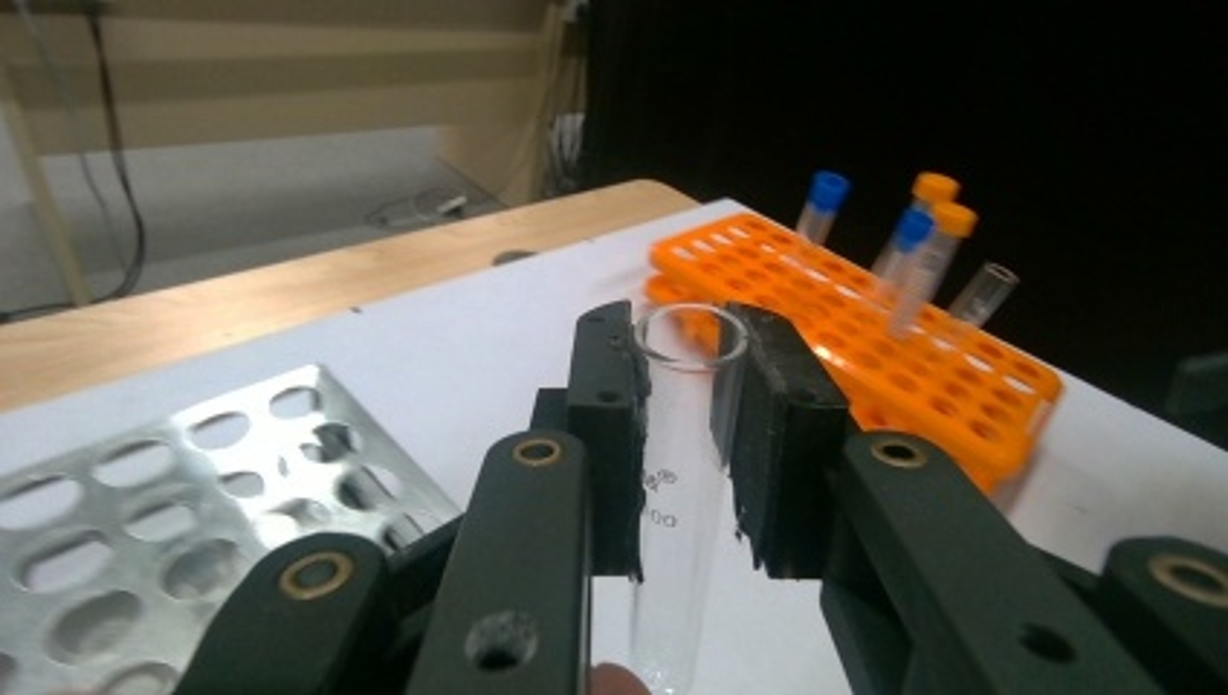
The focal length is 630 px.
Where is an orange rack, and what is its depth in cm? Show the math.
Location: (945, 383)
Endpoints: (662, 241), (1036, 439)
Size in pixels = sqrt((1036 - 662)^2 + (439 - 241)^2) = 423 px
Physical size ≈ 24.2 cm
Distance from the camera = focal length * physical size / size in pixels = 630 * 24.2 / 423 = 36.0 cm
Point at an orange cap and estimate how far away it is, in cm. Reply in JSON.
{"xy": [954, 215], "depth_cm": 33.0}
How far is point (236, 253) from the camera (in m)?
1.585
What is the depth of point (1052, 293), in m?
0.953
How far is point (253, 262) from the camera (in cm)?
155.7
